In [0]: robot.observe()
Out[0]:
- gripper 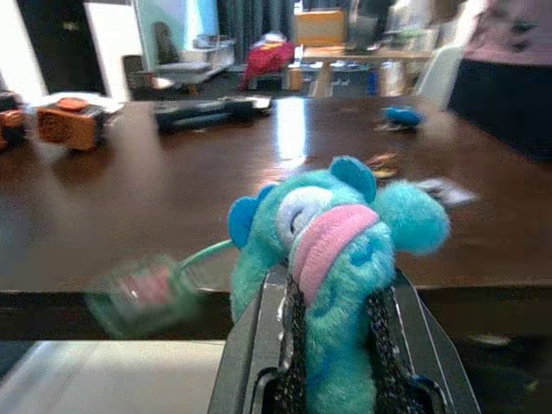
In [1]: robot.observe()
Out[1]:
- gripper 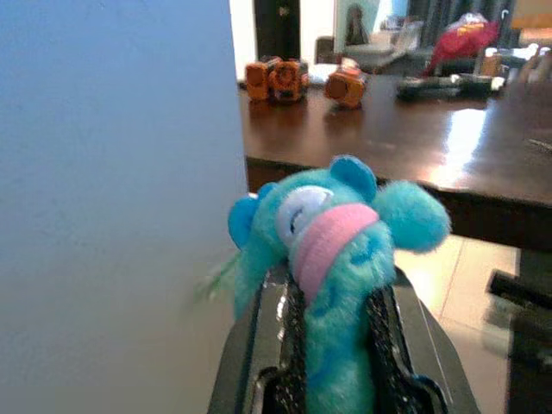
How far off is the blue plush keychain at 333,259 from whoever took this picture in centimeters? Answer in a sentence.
Relative to the camera, the blue plush keychain at 333,259 sits at a depth of 8.3 centimeters.
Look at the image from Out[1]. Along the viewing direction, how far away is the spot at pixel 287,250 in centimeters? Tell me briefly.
The depth of the spot at pixel 287,250 is 10.3 centimeters.
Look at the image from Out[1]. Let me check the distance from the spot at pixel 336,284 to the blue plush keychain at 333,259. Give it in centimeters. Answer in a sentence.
The spot at pixel 336,284 and the blue plush keychain at 333,259 sit about 0.6 centimeters from each other.
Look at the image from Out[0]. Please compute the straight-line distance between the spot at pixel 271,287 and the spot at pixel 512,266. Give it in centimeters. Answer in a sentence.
The spot at pixel 512,266 lies at a distance from the spot at pixel 271,287 of about 25.6 centimeters.
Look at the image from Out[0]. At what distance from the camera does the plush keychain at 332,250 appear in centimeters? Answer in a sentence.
The image puts the plush keychain at 332,250 at a depth of 8.3 centimeters.
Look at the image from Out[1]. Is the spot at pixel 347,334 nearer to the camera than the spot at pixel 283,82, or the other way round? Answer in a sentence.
Between the spot at pixel 283,82 and the spot at pixel 347,334, the lens is nearest to the spot at pixel 347,334.
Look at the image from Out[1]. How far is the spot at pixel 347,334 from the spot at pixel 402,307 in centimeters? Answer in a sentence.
Taking depth into account, the spot at pixel 347,334 and the spot at pixel 402,307 are 1.4 centimeters apart.
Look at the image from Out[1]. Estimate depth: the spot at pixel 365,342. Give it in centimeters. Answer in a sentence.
The spot at pixel 365,342 lies at roughly 8.0 centimeters from the camera.
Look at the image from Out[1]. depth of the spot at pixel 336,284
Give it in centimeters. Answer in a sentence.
The distance from the camera to the spot at pixel 336,284 is 8.1 centimeters.
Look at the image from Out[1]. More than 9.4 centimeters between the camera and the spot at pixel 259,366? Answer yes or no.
No
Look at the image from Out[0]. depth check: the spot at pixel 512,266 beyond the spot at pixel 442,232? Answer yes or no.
Yes
